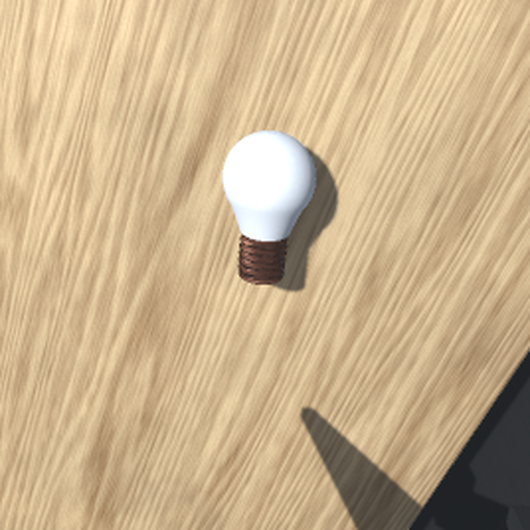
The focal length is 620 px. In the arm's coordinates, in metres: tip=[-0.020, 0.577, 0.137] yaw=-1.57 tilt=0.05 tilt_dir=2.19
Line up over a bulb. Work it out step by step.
Bulb: pixel (267, 198)
Spot straight below the gripper: (279, 234)
Error right in the picture: about -0.004 m
Error up in the picture: about 0.015 m
Picture right, in the arm's axes = (cos(yaw), sin(yaw)) = (cos(-1.57), sin(-1.57)) = (0.001, -1.000)
Picture up, in the arm's axes = (-sin(yaw), cos(yaw)) = (1.000, 0.001)
Move = error right * picture right + error up * picture up = -0.004 * (0.001, -1.000) + 0.015 * (1.000, 0.001) = (0.015, 0.004) m
Target = tip + move = (-0.020, 0.577) + (0.015, 0.004) = (-0.005, 0.581) m
Length of the move = sqrt(0.015^2 + 0.004^2) = 0.016 m
Lined up before moving (within 0.02 m)? 0.016 < 0.02, so yes
